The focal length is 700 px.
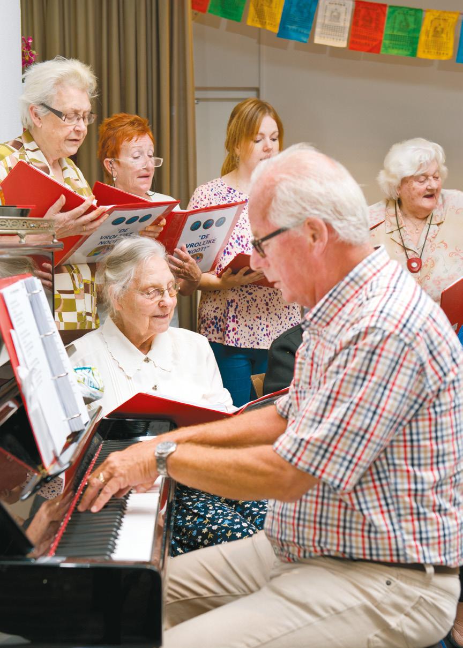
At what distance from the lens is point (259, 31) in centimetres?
501

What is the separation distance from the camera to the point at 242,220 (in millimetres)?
3111

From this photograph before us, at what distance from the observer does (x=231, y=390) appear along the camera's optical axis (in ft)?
9.87

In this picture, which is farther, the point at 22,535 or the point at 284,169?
the point at 284,169

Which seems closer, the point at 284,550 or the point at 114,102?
the point at 284,550

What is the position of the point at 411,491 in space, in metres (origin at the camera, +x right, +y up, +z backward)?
(0.30, -0.28, -1.18)

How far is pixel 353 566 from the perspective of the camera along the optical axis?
4.15 feet

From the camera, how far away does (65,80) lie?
242cm

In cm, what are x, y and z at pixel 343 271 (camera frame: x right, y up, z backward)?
(20, 10, -128)

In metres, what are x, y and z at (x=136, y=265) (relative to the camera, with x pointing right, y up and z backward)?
(-0.31, 0.19, -2.30)

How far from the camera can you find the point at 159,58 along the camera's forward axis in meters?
4.38

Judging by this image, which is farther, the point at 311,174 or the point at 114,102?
the point at 114,102

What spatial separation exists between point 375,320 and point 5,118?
2.21 m

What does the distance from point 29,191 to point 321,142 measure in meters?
3.55

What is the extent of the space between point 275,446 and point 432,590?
393 millimetres

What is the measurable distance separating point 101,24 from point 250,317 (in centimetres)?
239

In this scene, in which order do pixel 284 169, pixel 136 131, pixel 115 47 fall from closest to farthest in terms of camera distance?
1. pixel 284 169
2. pixel 136 131
3. pixel 115 47

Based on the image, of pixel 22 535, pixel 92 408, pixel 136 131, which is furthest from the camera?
pixel 136 131

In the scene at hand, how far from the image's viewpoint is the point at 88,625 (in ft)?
3.60

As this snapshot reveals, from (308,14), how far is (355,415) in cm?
414

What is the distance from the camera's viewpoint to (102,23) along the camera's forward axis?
4.31m

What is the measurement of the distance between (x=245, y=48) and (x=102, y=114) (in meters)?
1.26

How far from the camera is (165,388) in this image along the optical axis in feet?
7.27
